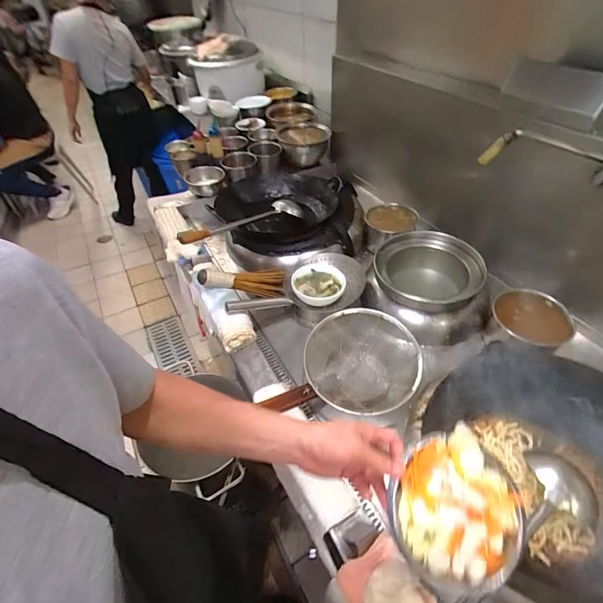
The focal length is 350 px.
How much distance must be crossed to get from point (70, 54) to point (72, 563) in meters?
2.521

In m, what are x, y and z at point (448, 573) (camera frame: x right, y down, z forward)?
(0.176, 0.324, 0.423)

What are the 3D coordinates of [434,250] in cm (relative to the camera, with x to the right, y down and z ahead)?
(42.8, -16.2, 113.6)

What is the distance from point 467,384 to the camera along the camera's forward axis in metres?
0.722

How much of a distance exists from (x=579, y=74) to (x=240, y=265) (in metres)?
1.091

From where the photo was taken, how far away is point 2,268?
22.6 centimetres

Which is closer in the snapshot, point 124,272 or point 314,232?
point 314,232

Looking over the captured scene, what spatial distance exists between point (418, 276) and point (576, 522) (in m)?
0.684

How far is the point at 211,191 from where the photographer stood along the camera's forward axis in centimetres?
151.8

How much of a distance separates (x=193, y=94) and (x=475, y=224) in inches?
71.37

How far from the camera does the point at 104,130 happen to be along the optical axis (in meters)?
2.230

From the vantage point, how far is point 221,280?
3.443 ft

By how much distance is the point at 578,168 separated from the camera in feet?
3.488

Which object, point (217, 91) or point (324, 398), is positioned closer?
point (324, 398)

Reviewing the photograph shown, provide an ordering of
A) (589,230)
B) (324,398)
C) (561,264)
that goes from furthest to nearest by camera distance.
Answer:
1. (561,264)
2. (589,230)
3. (324,398)

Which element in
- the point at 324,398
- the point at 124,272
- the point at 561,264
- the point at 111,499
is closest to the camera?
the point at 111,499

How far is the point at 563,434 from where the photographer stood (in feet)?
2.363

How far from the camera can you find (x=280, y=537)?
1.287 m

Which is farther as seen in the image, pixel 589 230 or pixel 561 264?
pixel 561 264

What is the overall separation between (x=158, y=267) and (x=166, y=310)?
370 millimetres

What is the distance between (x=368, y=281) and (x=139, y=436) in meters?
0.869

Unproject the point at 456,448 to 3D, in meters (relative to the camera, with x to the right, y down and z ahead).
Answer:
(0.207, 0.196, 0.473)

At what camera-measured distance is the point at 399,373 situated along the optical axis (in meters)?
0.908
